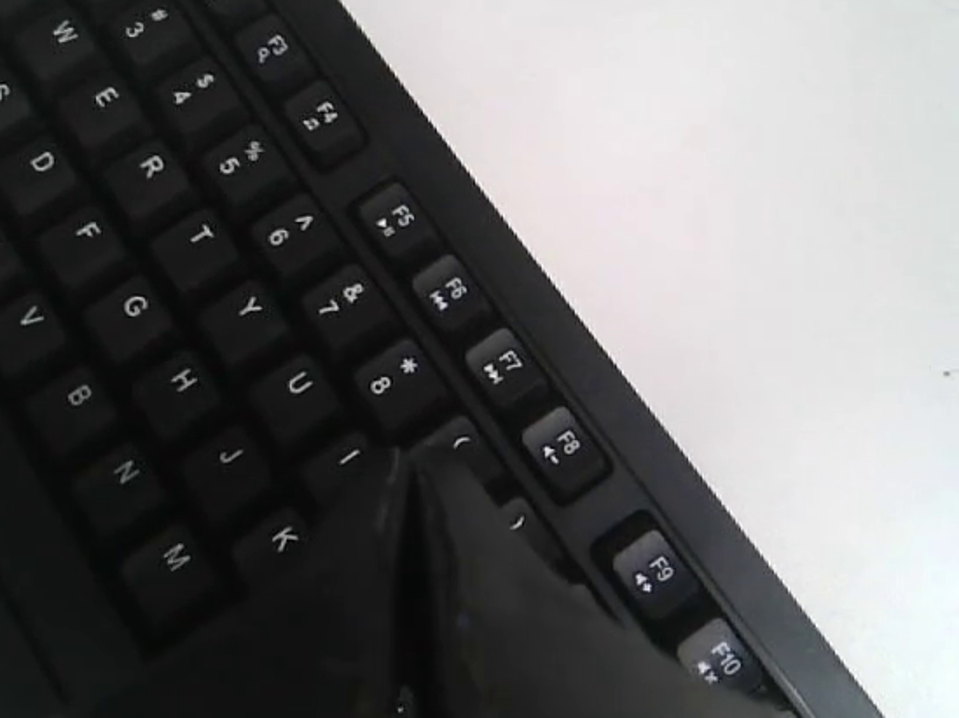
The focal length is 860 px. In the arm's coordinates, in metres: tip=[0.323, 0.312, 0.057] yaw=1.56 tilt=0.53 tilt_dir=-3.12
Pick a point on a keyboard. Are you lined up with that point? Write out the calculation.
Keyboard: pixel (173, 261)
Spot straight below the gripper: (405, 529)
Offset right in the image ≈ -0.049 m
Offset up in the image ≈ 0.053 m
Image right, in the arm's axes = (cos(yaw), sin(yaw)) = (cos(1.56), sin(1.56)) = (0.011, 1.000)
Image up, in the arm's axes = (-sin(yaw), cos(yaw)) = (-1.000, 0.011)
Move = offset right × image right + offset up × image up = -0.049 × (0.011, 1.000) + 0.053 × (-1.000, 0.011) = (-0.054, -0.048) m
New position = tip + move = (0.323, 0.312) + (-0.054, -0.048) = (0.269, 0.264) m
Distance to move = √((-0.054)² + (-0.048)²) = 0.072 m
Lined up (within 0.02 m)? 0.072 ≥ 0.02, so no
